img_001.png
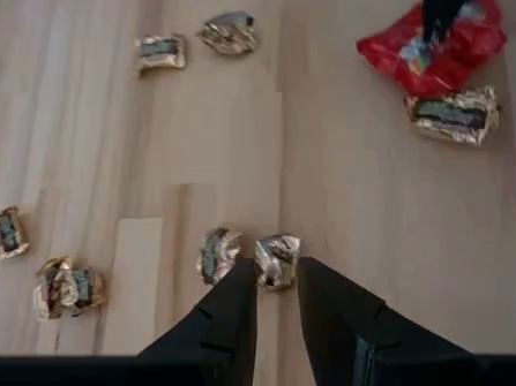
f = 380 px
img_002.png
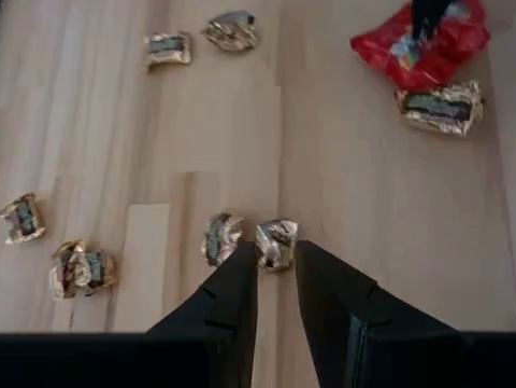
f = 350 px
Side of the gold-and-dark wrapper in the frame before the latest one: right.
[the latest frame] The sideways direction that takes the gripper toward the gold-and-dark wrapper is right.
